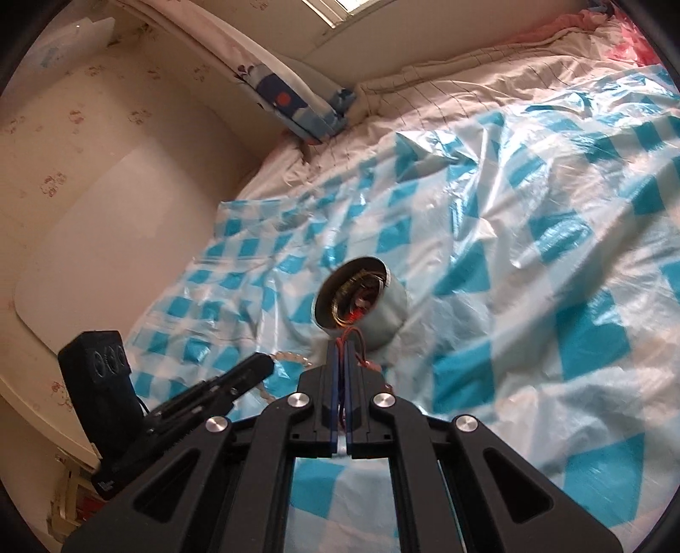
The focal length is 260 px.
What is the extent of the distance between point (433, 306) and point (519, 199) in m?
0.153

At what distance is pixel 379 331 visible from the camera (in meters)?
0.253

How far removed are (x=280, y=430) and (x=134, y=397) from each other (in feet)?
0.580

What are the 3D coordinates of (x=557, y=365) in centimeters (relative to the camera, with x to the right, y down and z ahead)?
(15.2, 5.6, 13.1)

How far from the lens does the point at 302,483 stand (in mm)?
173

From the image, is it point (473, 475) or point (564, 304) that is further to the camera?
point (564, 304)

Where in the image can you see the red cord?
[360, 333]

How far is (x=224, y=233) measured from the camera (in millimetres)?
737

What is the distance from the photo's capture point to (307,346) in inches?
12.80

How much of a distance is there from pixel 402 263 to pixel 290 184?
2.027ft

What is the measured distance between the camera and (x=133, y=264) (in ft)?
2.365

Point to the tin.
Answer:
(361,308)

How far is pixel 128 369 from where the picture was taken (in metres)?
0.162

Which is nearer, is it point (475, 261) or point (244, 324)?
point (475, 261)

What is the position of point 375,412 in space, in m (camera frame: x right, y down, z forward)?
(0.010, 0.039, 0.073)

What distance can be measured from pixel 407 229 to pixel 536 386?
26.4 centimetres

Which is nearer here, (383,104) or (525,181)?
(525,181)

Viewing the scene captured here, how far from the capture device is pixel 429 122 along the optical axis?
1.610 ft

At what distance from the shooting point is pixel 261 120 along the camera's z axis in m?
1.063
